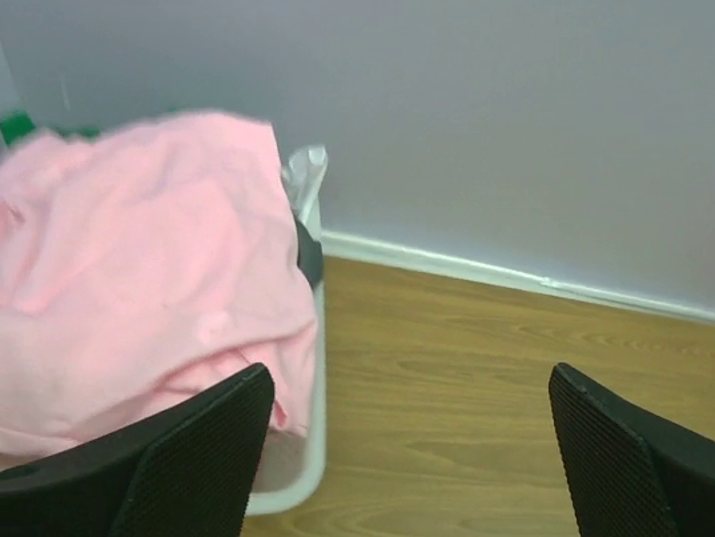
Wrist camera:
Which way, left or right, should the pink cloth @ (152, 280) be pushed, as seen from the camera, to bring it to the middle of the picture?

Right

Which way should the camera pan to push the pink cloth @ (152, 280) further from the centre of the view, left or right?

Right

